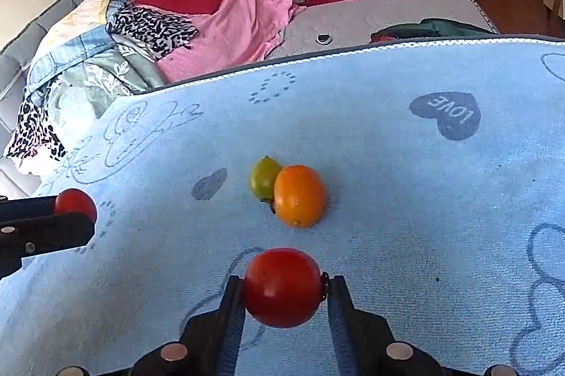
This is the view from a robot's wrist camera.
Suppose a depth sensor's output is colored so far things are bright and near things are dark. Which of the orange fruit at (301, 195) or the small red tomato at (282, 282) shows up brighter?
The orange fruit.
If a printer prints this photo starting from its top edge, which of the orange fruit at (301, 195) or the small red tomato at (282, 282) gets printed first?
The orange fruit.
